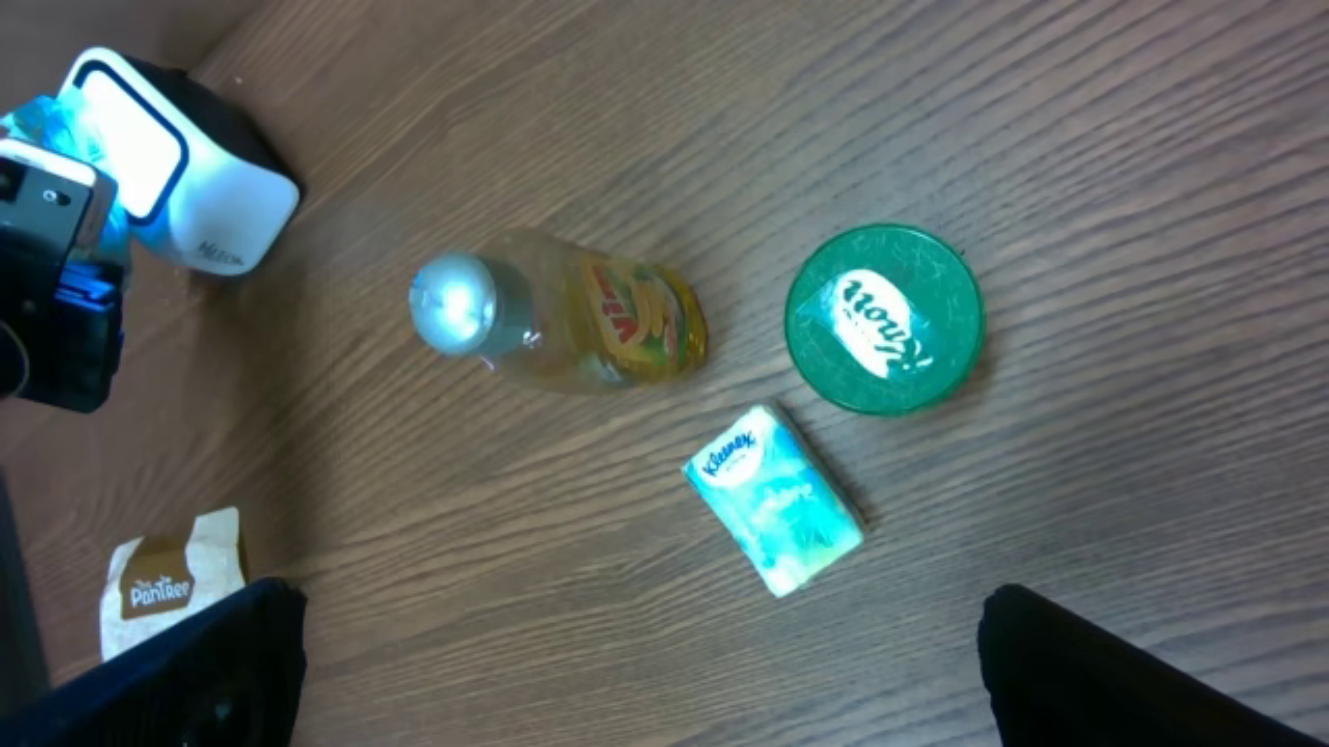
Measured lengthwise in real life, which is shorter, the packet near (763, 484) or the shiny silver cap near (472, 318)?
shiny silver cap
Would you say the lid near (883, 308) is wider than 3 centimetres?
Yes
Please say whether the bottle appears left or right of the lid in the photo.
left
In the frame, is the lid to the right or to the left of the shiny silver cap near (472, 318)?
right
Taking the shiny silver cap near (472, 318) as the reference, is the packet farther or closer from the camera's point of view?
farther
